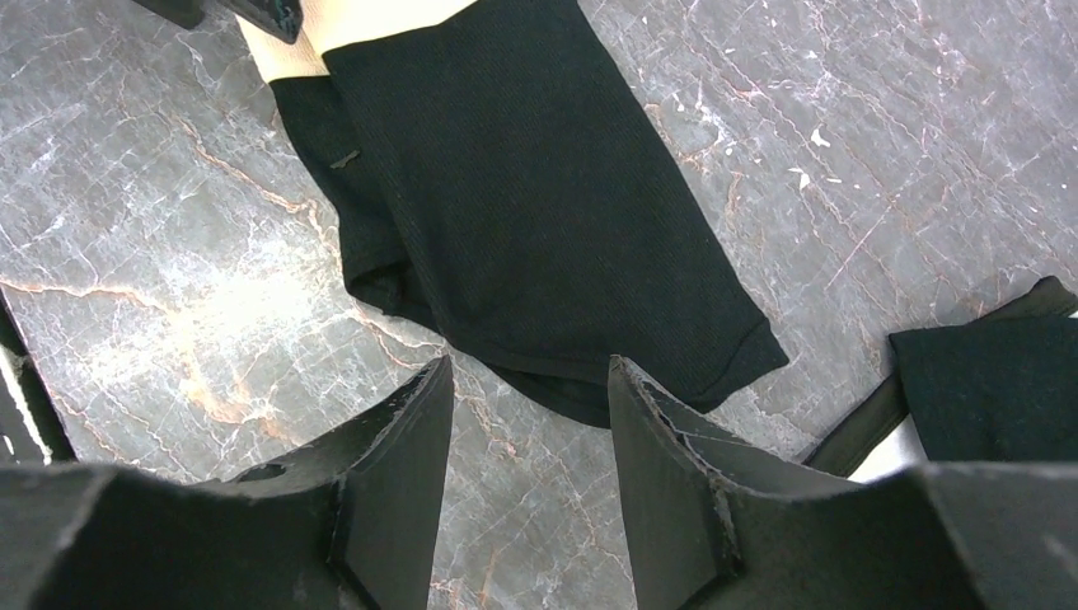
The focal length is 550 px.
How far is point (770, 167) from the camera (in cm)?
27.0
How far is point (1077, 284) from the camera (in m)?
0.30
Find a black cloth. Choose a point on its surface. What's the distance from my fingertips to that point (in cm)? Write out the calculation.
Where the fingertips would meet: pixel (530, 368), depth ≈ 15.0 cm
Black cloth: pixel (563, 270), depth ≈ 22.6 cm
Forward = object depth - fingertip depth = 22.6 - 15.0 = 7.6 cm
Right of the fingertips ≈ 1.3 cm
Down from the fingertips ≈ -3.2 cm
Total distance = √(forward² + right² + down²) = √(7.6² + 1.3² + (-3.2)²) = 8.3 cm
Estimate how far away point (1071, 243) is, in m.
0.30
